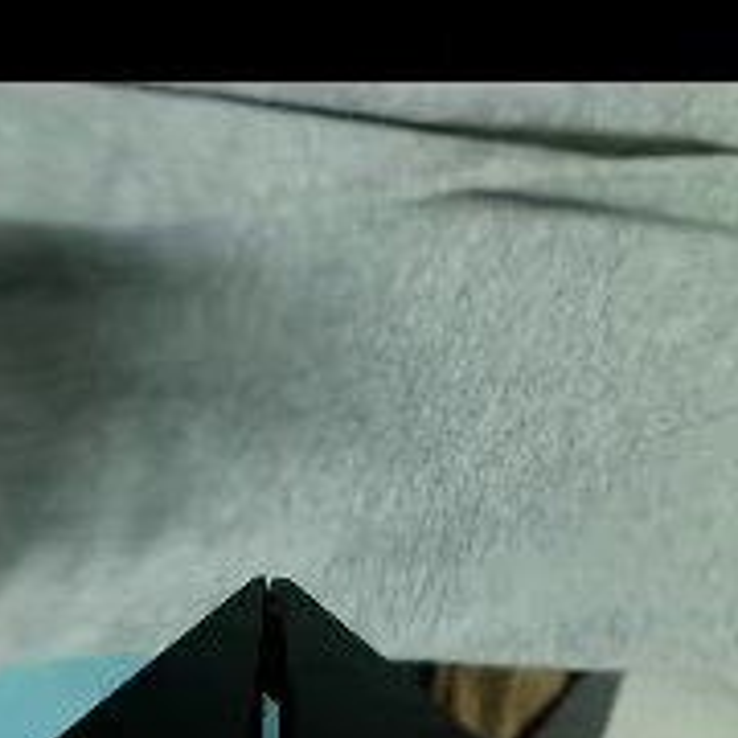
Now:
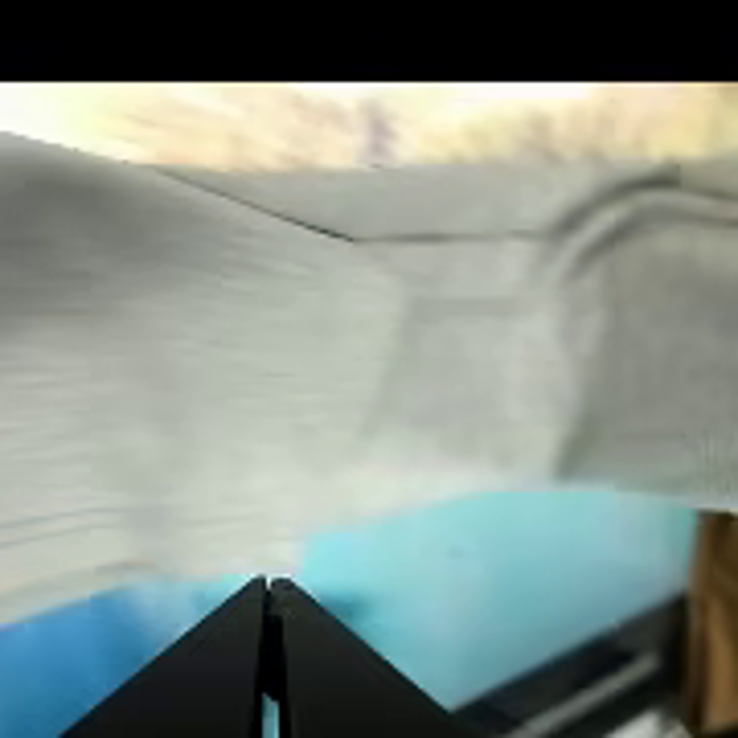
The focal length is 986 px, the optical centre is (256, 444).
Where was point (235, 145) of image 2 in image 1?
out of view
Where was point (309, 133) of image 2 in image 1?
out of view
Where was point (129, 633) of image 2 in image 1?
out of view
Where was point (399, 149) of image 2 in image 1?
out of view
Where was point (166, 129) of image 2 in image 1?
out of view
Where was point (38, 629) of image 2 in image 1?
out of view
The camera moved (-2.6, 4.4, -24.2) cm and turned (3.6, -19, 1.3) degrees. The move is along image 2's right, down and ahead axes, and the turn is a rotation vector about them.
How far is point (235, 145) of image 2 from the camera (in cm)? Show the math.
Match in image 1: out of view, so can't triangulate
Depth by eye ≈ 41.5 cm
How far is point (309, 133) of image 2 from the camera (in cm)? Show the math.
Match in image 1: out of view, so can't triangulate
Depth by eye ≈ 43.7 cm
